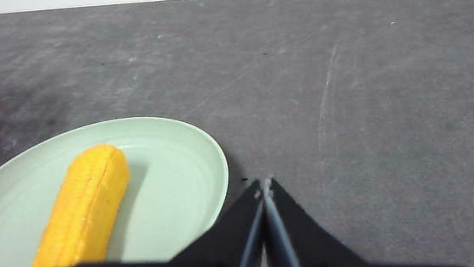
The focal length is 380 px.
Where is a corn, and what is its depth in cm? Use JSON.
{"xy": [84, 213], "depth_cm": 24.7}
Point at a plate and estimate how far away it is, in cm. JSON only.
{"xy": [178, 184], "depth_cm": 31.2}
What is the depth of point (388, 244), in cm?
25.4
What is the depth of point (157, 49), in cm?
56.9
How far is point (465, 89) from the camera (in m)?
0.401
